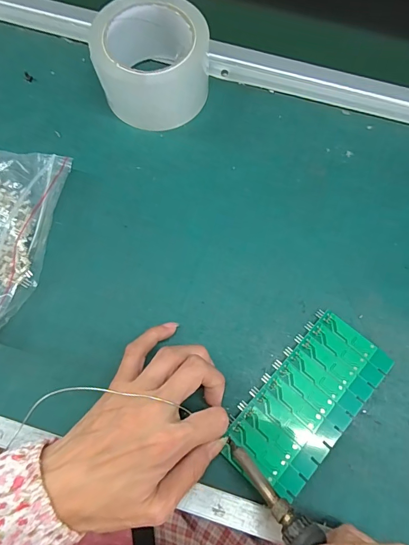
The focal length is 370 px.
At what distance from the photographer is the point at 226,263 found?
31.9 centimetres

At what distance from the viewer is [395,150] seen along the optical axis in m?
0.359

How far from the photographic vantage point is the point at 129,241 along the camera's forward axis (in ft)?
1.058

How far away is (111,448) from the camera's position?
231mm

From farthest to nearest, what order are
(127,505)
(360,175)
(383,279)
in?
(360,175) → (383,279) → (127,505)

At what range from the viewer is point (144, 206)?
33.4 centimetres

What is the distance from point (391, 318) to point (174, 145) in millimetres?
254

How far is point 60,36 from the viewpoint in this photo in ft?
1.318

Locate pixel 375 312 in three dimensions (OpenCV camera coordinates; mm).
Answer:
(144, 33, 306)

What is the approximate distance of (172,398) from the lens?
0.247m

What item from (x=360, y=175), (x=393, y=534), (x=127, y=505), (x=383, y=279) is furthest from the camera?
(x=360, y=175)

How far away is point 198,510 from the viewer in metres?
0.261

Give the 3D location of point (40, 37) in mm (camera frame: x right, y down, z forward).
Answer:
(-180, -258, 401)

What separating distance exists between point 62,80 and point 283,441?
0.401 meters

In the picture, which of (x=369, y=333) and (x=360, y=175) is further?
(x=360, y=175)

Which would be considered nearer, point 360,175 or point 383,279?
point 383,279

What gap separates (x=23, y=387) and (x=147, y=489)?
131 mm

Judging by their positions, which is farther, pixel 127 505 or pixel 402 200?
pixel 402 200

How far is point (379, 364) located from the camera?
28.3 centimetres

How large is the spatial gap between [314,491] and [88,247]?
26.0cm

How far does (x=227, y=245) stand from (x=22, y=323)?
0.600 ft

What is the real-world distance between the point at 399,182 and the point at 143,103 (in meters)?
0.258

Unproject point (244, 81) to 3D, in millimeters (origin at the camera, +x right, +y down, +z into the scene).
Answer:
(43, -203, 385)
